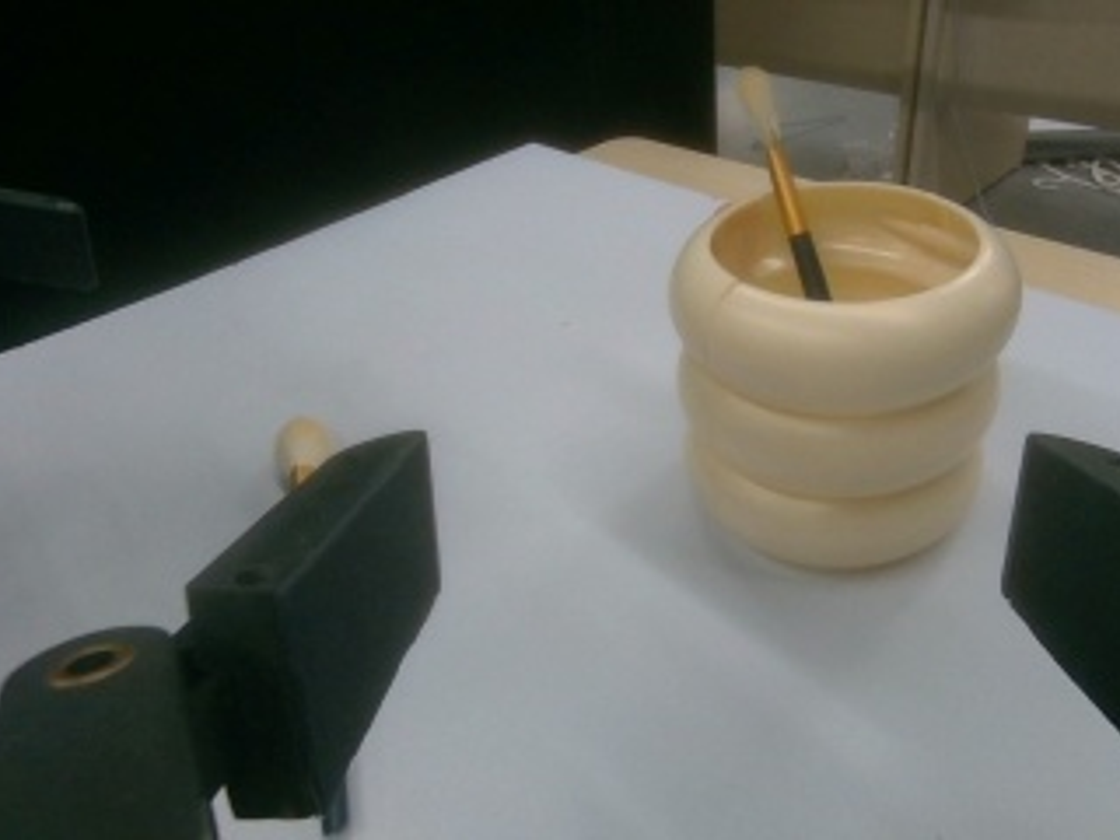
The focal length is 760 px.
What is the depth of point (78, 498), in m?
0.316
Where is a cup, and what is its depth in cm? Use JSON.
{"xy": [838, 393], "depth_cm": 20.1}
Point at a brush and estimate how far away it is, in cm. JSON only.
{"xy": [757, 96], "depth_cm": 24.3}
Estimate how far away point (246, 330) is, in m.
0.412
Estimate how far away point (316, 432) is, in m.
0.313
